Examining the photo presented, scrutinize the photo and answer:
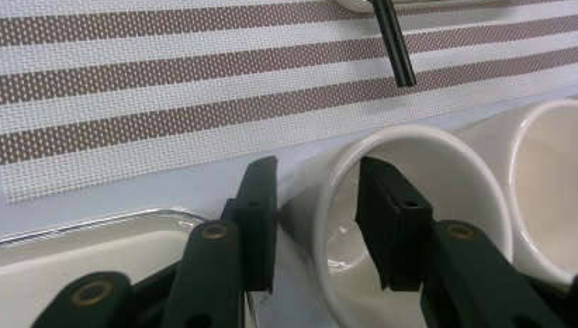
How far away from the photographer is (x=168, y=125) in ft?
0.434

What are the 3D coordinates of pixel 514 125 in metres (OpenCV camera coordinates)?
(0.075, -0.013, 0.100)

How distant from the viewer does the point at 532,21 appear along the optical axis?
0.205 m

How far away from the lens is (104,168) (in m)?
0.124

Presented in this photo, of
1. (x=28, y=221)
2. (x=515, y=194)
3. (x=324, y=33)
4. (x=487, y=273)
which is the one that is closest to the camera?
(x=487, y=273)

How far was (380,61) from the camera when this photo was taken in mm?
166

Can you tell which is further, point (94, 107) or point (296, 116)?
point (296, 116)

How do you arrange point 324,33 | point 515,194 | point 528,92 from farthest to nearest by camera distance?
point 528,92 > point 324,33 > point 515,194

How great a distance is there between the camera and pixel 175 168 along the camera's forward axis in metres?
0.131

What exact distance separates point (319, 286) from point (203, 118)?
3.87 inches

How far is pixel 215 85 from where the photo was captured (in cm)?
14.0

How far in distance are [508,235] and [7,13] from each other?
19.6 centimetres

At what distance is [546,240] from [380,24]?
0.117 meters

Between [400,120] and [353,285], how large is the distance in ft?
0.294

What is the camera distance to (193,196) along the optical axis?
13.2cm

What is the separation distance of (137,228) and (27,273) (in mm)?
40

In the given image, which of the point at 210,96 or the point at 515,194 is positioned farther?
the point at 210,96

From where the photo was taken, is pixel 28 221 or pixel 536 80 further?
pixel 536 80

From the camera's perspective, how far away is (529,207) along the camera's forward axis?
141 mm

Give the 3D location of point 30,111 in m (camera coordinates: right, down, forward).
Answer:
(-0.101, -0.020, 0.118)

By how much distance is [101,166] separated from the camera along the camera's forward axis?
124 mm

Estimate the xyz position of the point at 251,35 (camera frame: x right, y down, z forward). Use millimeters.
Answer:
(-18, -62, 147)

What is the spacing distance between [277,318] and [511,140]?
11.6 cm
